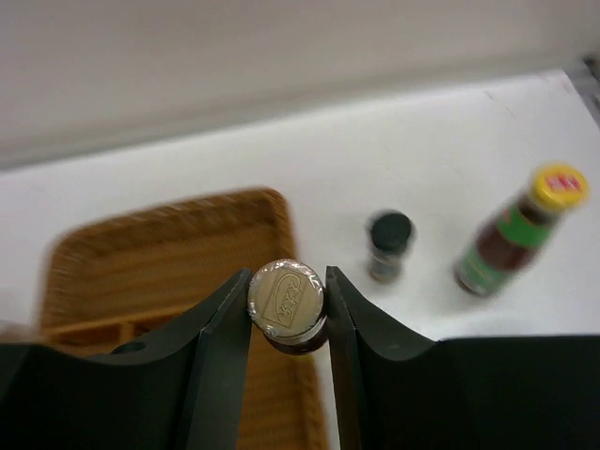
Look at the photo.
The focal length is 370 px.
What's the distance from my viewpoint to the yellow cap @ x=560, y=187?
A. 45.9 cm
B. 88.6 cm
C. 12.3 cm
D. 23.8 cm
D

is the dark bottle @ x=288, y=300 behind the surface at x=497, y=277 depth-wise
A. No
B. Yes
A

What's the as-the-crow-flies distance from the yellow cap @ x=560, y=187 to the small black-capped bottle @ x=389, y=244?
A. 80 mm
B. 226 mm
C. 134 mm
C

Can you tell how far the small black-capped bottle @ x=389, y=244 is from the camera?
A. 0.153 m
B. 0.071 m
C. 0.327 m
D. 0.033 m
C

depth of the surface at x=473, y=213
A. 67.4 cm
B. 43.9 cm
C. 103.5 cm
B

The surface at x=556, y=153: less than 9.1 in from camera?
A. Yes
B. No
B

